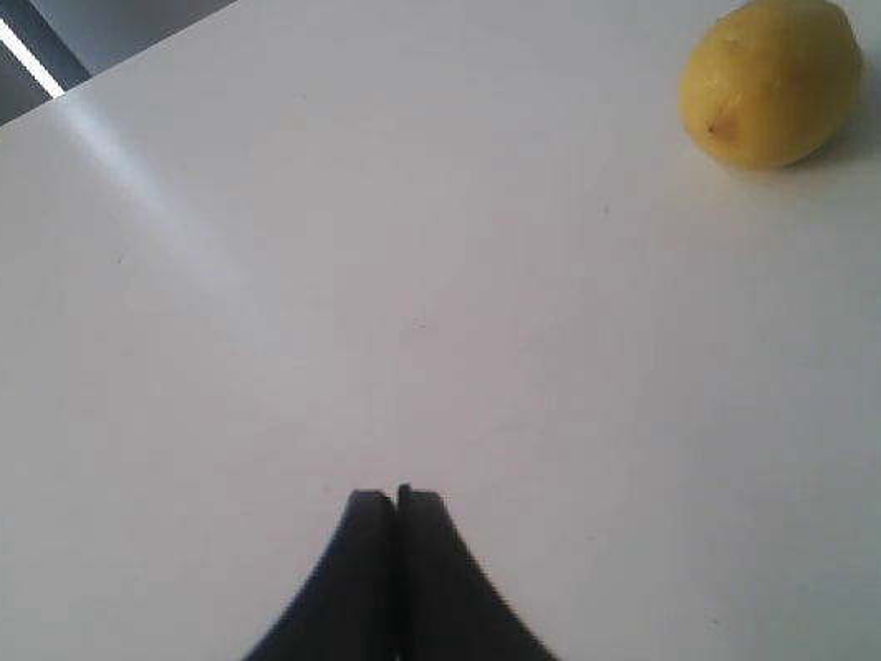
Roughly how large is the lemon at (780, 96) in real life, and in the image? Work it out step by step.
True size ≈ 5.6 cm
Opposite edges: (731, 14), (814, 153)
Size in the image = √((814 − 731)² + (153 − 14)²) = 162 px
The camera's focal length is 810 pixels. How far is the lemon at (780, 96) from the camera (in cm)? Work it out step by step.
Distance = focal length × true size ÷ size in the image = 810 × 5.6 ÷ 162 = 28.0 cm
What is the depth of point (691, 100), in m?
0.292
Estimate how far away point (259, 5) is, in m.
0.677
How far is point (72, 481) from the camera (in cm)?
36.6
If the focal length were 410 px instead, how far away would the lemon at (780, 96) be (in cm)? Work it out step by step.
Distance = focal length × true size ÷ size in the image = 410 × 5.6 ÷ 162 = 14.2 cm
